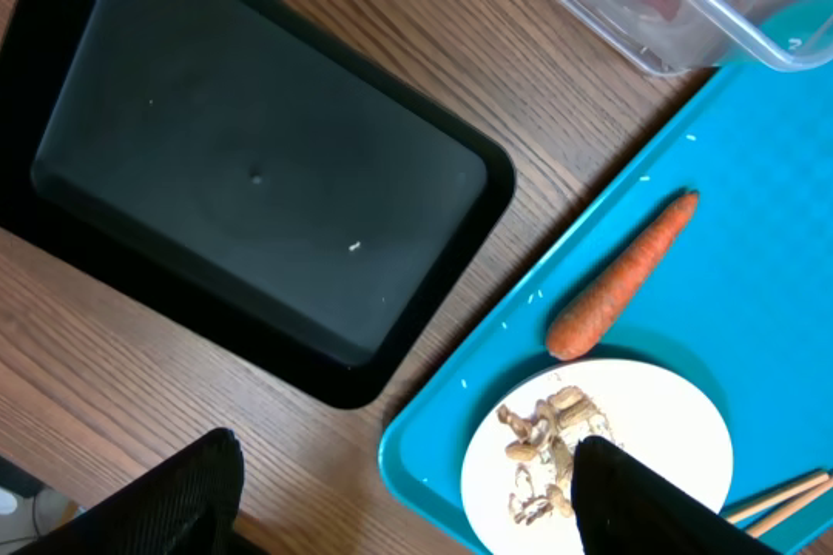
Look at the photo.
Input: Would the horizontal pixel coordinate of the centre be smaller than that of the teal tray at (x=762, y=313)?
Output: yes
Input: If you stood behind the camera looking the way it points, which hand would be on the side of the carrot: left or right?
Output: right
